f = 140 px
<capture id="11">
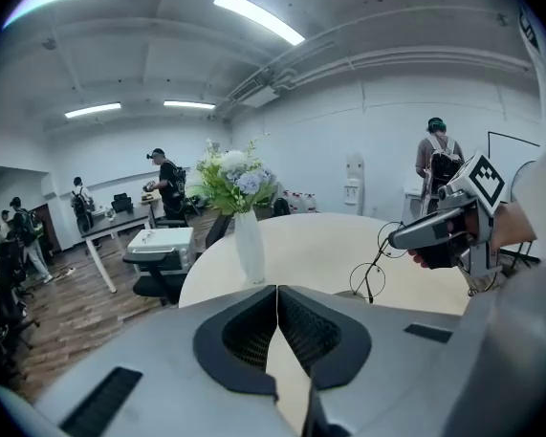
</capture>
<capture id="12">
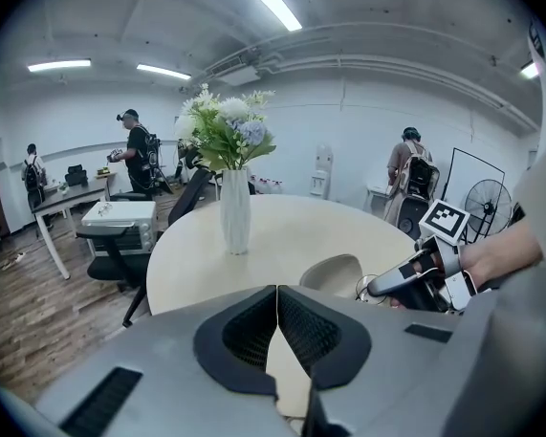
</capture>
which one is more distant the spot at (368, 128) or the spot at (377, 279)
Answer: the spot at (368, 128)
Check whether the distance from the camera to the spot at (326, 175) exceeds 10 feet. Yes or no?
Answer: no
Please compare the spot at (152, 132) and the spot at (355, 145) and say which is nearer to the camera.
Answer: the spot at (355, 145)
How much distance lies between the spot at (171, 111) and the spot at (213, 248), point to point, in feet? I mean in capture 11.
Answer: 14.4 feet
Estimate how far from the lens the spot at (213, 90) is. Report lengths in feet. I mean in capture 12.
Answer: 10.3 feet
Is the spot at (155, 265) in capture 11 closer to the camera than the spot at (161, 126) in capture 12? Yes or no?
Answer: yes
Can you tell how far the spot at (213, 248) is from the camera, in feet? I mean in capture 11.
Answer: 2.0 feet
